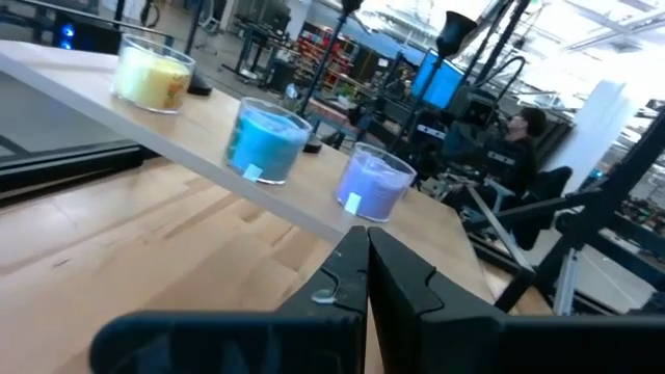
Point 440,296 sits 64 millimetres from the camera.
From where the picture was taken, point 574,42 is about 3627 millimetres away.
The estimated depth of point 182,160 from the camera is 233 millimetres.
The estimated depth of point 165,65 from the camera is 258 millimetres.
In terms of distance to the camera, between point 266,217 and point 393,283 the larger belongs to point 266,217.
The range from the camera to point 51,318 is 236 millimetres.
